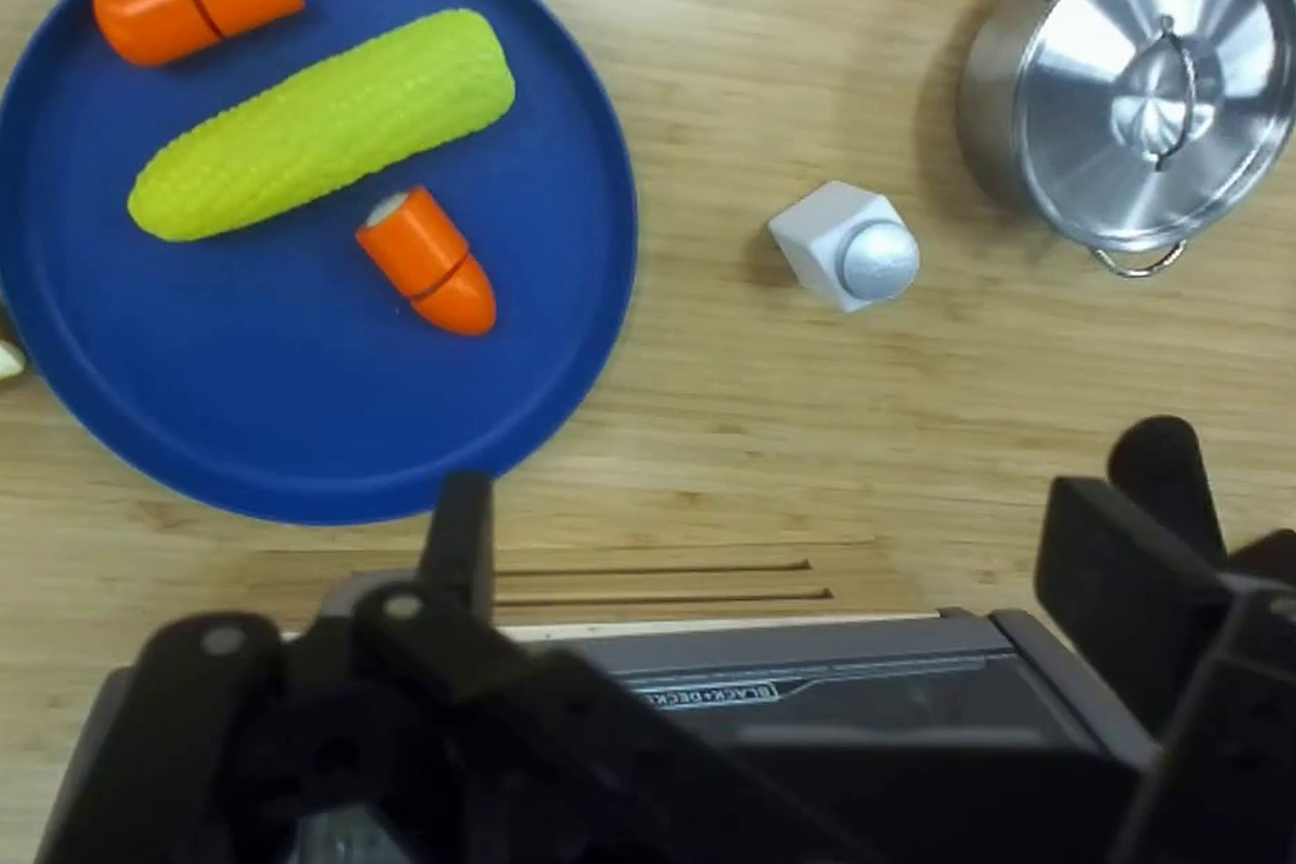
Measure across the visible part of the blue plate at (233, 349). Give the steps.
True size: about 24.2 cm
Opposite edges: (28, 349), (592, 72)
Size in the image = sqrt((592 - 28)^2 + (349 - 72)^2) = 628 px
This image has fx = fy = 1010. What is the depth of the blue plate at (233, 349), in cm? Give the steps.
Depth = focal length * true size / size in the image = 1010 * 24.2 / 628 = 38.9 cm
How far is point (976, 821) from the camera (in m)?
0.086
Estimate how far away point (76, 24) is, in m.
0.360
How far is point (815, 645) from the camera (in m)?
0.418
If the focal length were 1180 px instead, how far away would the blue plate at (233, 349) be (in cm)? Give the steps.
Depth = focal length * true size / size in the image = 1180 * 24.2 / 628 = 45.5 cm
